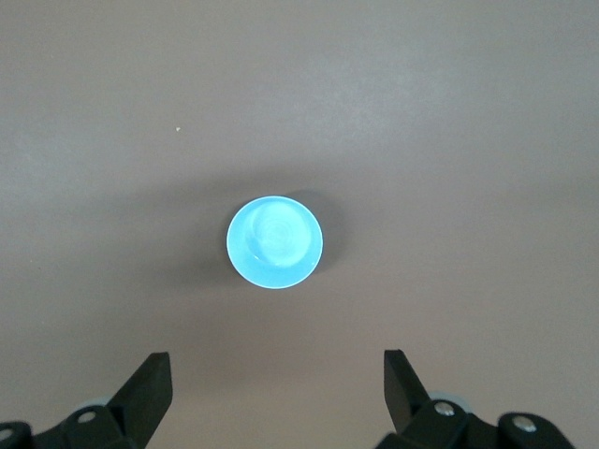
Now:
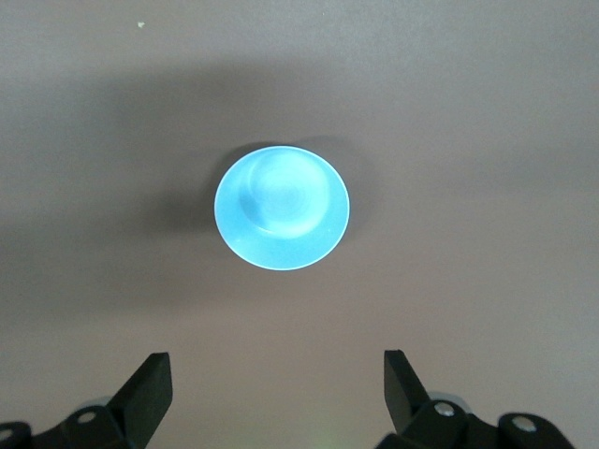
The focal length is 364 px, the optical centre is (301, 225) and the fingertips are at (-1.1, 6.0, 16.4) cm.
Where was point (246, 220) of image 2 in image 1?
[251, 255]
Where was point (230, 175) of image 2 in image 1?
[237, 220]
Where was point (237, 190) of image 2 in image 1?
[243, 233]
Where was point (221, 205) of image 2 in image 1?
[232, 243]
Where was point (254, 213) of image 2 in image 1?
[257, 250]
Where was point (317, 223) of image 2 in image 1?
[305, 251]
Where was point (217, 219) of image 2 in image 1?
[230, 253]
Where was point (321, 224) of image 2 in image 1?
[308, 252]
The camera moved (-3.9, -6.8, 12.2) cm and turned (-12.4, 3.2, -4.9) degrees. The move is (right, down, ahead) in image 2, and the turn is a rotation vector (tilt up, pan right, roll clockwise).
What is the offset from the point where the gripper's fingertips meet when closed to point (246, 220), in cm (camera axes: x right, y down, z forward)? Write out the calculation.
Same point in image 1: (251, 255)
Lens distortion: small
With the camera's turn undone = (251, 255) rotated by (12.4, -3.2, 4.9) degrees = (231, 170)
Disparity in y = 170 - 220 = -50 px
Pixels from centre = 170 - 225 = -55 px
Depth = (focal length · move down - pixels from centre · move ahead) / disparity = (364 · (-6.8) - (-55) · 12.2) / (-50) = (-2475.2 - (-671)) / (-50) = -1804.2 / (-50) = 36.1 cm
Right of the camera = (x - centre x) · depth / focal length = (246 - 301) · 36.1 / 364 = -5.5 cm
Down from the camera = (y - centre y) · depth / focal length = (220 - 225) · 36.1 / 364 = -0.5 cm
From the fingertips = (right, down, depth) - fingertips = (-5.5, -0.5, 36.1) - (-1.1, 6.0, 16.4) = (-4.4, -6.5, 19.7) cm
Between the fingers? no
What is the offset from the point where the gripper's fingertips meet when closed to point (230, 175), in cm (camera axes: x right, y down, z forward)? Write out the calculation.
Same point in image 1: (237, 220)
Lens distortion: small
With the camera's turn undone = (237, 220) rotated by (12.4, -3.2, 4.9) degrees = (218, 133)
Disparity in y = 133 - 175 = -42 px
Pixels from centre = 133 - 225 = -92 px
Depth = (focal length · move down - pixels from centre · move ahead) / disparity = (364 · (-6.8) - (-92) · 12.2) / (-42) = (-2475.2 - (-1122.4)) / (-42) = -1352.8 / (-42) = 32.2 cm
Right of the camera = (x - centre x) · depth / focal length = (230 - 301) · 32.2 / 364 = -6.3 cm
Down from the camera = (y - centre y) · depth / focal length = (175 - 225) · 32.2 / 364 = -4.4 cm
From the fingertips = (right, down, depth) - fingertips = (-6.3, -4.4, 32.2) - (-1.1, 6.0, 16.4) = (-5.2, -10.4, 15.8) cm
Between the fingers? no
